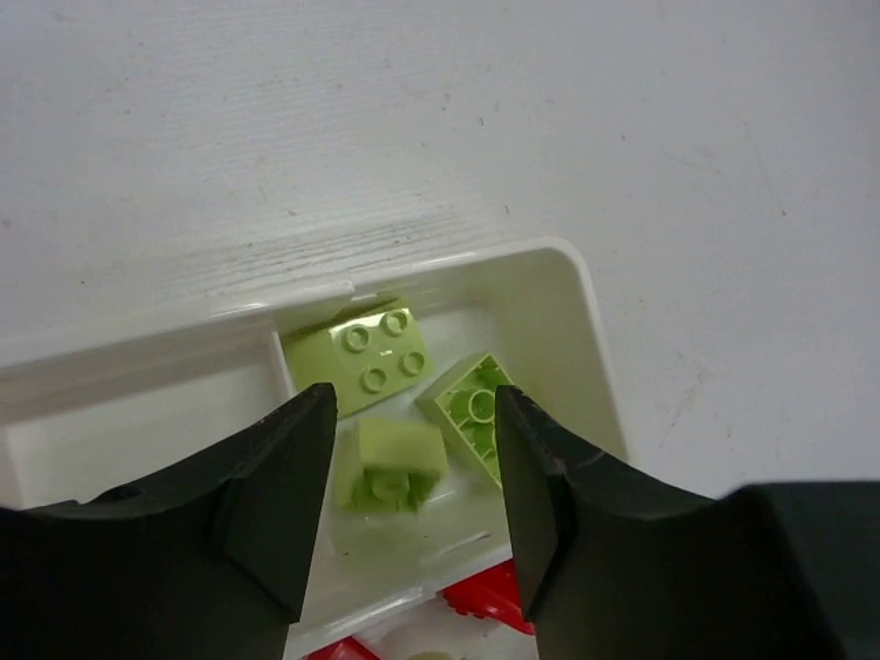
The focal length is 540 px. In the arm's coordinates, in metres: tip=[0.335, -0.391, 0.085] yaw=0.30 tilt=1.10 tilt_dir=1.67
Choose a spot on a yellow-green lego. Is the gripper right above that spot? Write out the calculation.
Yellow-green lego: at (371, 354)
Going straight down, the gripper lands at: (376, 405)
Offset right in the picture ~ -0.003 m
Offset up in the picture ~ 0.019 m
Picture right, in the arm's axes = (cos(yaw), sin(yaw)) = (cos(0.30), sin(0.30)) = (0.955, 0.296)
Picture up, in the arm's axes = (-sin(yaw), cos(yaw)) = (-0.296, 0.955)
Move = offset right * picture right + offset up * picture up = -0.003 * (0.955, 0.296) + 0.019 * (-0.296, 0.955) = (-0.008, 0.017) m
New position = tip + move = (0.335, -0.391) + (-0.008, 0.017) = (0.327, -0.374) m
Distance to move = sqrt((-0.008)**2 + 0.017**2) = 0.019 m
Lined up (within 0.02 m)? 0.019 < 0.02, so yes
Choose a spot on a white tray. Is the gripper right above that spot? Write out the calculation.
White tray: at (112, 399)
Going straight down, the gripper lands at: (376, 405)
Offset right in the picture ~ -0.088 m
Offset up in the picture ~ 0.002 m
Picture right, in the arm's axes = (cos(yaw), sin(yaw)) = (cos(0.30), sin(0.30)) = (0.955, 0.296)
Picture up, in the arm's axes = (-sin(yaw), cos(yaw)) = (-0.296, 0.955)
Move = offset right * picture right + offset up * picture up = -0.088 * (0.955, 0.296) + 0.002 * (-0.296, 0.955) = (-0.085, -0.024) m
New position = tip + move = (0.335, -0.391) + (-0.085, -0.024) = (0.250, -0.415) m
Distance to move = sqrt((-0.085)**2 + (-0.024)**2) = 0.088 m
Lined up (within 0.02 m)? 0.088 >= 0.02, so no
